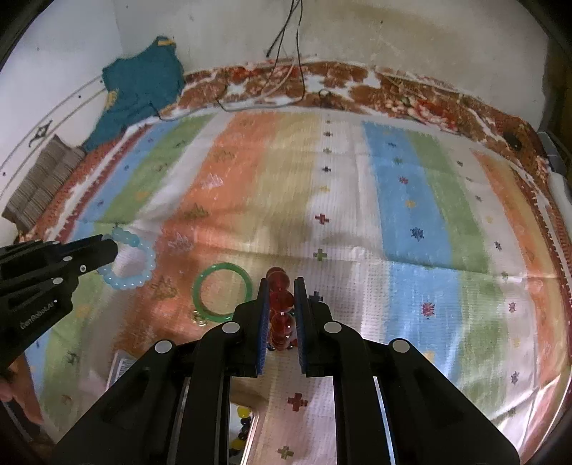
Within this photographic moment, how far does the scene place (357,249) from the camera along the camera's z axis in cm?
25.7

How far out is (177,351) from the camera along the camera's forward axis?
64 mm

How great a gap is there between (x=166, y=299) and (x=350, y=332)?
243 millimetres

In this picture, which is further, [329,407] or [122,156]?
[122,156]

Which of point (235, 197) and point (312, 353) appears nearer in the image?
point (312, 353)

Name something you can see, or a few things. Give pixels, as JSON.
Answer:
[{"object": "red bead bracelet", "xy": [281, 309]}, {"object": "grey folded cloth", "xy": [39, 186]}, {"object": "green bangle", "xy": [222, 290]}]

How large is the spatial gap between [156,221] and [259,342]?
0.310 metres

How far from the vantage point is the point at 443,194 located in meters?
0.321

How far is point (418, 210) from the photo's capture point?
30.0 centimetres

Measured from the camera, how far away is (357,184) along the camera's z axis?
336 millimetres

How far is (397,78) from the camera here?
0.560 m

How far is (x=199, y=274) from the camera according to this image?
10.22 inches

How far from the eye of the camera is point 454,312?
8.01 inches

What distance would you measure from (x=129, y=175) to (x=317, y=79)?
629 mm

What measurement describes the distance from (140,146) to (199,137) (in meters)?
0.199

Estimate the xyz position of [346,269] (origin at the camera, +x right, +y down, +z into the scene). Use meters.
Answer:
(0.070, 0.041, 0.246)

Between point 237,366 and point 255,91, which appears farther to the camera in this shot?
point 255,91

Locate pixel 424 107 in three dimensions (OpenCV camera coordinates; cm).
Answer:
(44.5, -40.2, 51.1)
